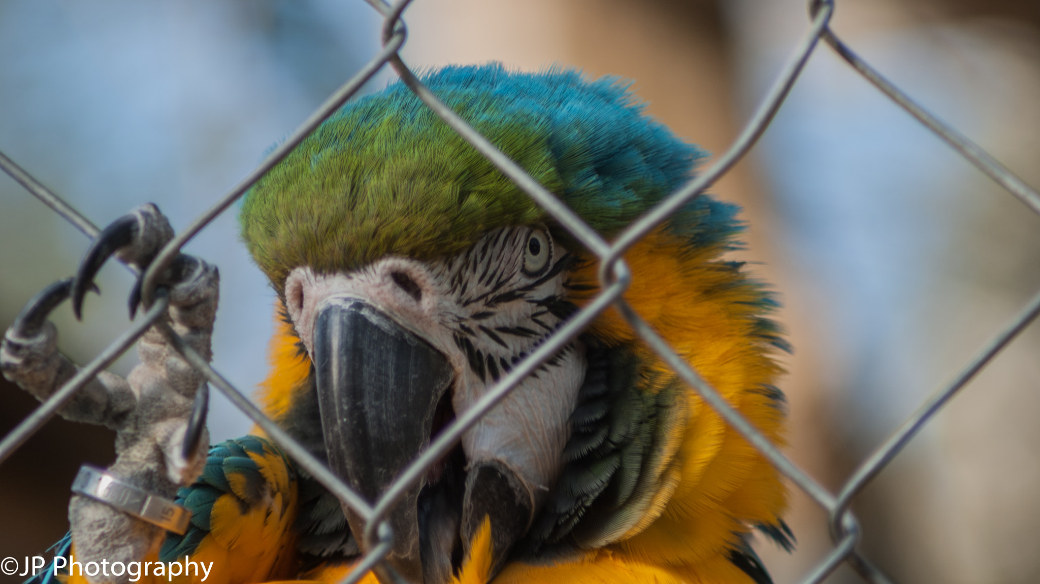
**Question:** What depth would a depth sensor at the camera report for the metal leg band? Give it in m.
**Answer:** 0.183 meters

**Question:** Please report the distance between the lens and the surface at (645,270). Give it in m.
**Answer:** 0.238 meters

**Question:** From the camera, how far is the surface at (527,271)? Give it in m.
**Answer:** 0.237 meters

